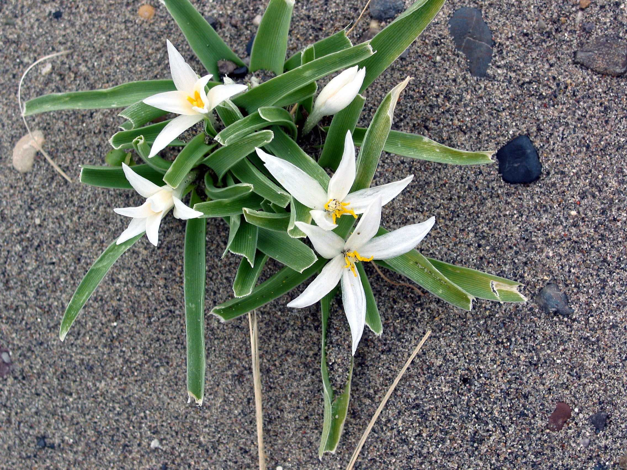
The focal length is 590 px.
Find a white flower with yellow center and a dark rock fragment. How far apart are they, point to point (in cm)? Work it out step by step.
White flower with yellow center: pixel (335, 190), depth ≈ 13.2 cm
Dark rock fragment: pixel (472, 39), depth ≈ 17.8 cm
Offset across the image ≈ 6.6 cm
Depth offset = 17.8 - 13.2 = 4.6 cm
Total distance = sqrt(offset across the image^2 + depth offset^2) = sqrt(6.6^2 + 4.6^2) = 8.0 cm
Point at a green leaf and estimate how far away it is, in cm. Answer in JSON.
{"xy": [194, 303], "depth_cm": 15.6}
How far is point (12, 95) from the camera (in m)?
0.188
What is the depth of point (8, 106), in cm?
18.8
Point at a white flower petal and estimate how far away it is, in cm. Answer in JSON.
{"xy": [353, 304], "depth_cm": 13.4}
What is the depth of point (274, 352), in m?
0.178
